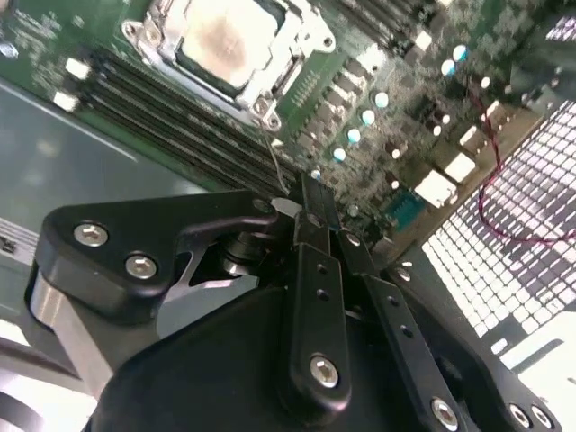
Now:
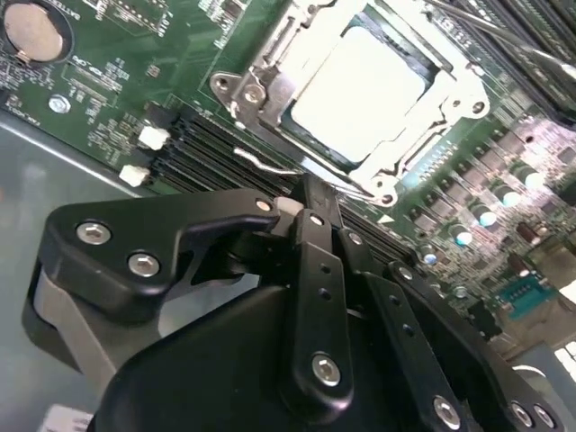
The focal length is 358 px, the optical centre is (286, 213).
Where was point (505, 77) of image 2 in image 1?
[343, 18]
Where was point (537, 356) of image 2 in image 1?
[412, 254]
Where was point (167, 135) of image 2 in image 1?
[89, 67]
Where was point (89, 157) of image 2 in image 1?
[34, 94]
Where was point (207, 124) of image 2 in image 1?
[123, 64]
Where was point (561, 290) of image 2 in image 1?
[415, 189]
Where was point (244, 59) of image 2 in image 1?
[144, 10]
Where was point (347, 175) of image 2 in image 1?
[235, 101]
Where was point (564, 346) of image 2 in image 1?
[427, 240]
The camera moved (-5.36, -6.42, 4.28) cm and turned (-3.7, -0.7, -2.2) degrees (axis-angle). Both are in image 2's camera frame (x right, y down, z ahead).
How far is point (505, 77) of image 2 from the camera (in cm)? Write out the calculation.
Same point in image 1: (343, 18)
Lens distortion: small
Without the rotation = (343, 18) rotated by (3.7, 0.7, 2.2) degrees = (358, -11)
Shift in x = 358 − 505 = -147 px
Pixels from centre = 358 − 286 = 72 px
Depth = (focal length × move right − pixels from centre × move ahead) ÷ shift = (358 × (-5.36) − 72 × 4.28) ÷ (-147) = (-1918.88 − 308.16) ÷ (-147) = -2227.04 ÷ (-147) = 15.1 cm
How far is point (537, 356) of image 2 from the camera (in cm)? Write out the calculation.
Same point in image 1: (412, 254)
Lens distortion: small
Without the rotation = (412, 254) rotated by (3.7, 0.7, 2.2) degrees = (415, 236)
Shift in x = 415 − 537 = -122 px
Pixels from centre = 415 − 286 = 129 px
Depth = (focal length × move right − pixels from centre × move ahead) ÷ shift = (358 × (-5.36) − 129 × 4.28) ÷ (-122) = (-1918.88 − 552.12) ÷ (-122) = -2471 ÷ (-122) = 20.3 cm
